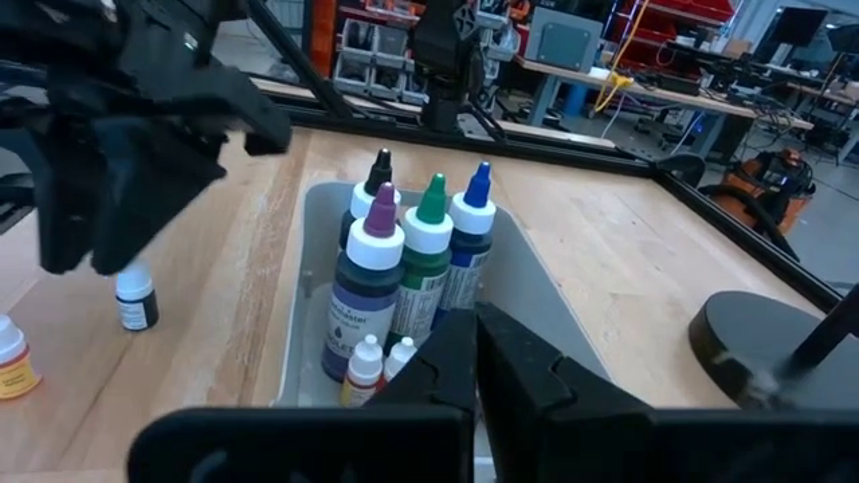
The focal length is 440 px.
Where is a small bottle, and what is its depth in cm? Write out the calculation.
Location: (359, 389)
Edge pixels: (348, 368), (381, 376)
Span in the image = sqrt((381 - 348)**2 + (376 - 368)**2) = 34 px
True span ~ 1.7 cm
Distance = focal length * true span / span in the image = 440 * 1.7 / 34 = 22.0 cm
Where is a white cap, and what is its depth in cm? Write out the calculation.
Location: (365, 361)
Edge pixels: (365, 336), (365, 385)
Span in the image = 385 - 336 = 49 px
True span ~ 2.6 cm
Distance = focal length * true span / span in the image = 440 * 2.6 / 49 = 23.3 cm
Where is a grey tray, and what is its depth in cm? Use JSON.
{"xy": [517, 287], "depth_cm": 27.4}
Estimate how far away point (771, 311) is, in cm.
36.5
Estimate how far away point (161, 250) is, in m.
0.313
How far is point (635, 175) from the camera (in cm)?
68.9
